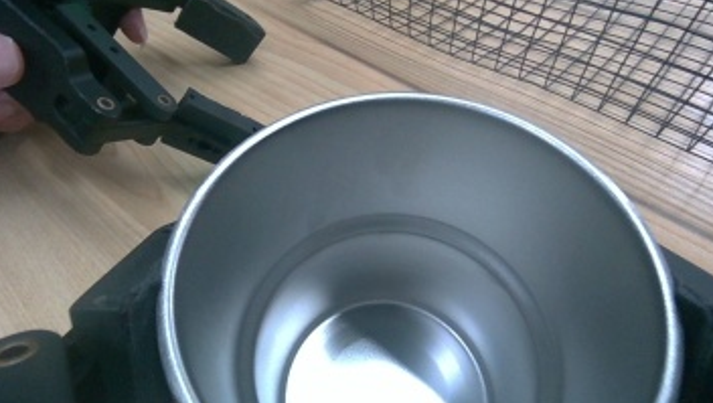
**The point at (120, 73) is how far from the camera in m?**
0.148 m

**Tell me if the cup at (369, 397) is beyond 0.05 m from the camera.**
yes

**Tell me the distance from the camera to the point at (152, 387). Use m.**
0.069 m

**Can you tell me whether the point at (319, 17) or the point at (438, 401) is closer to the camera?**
the point at (438, 401)

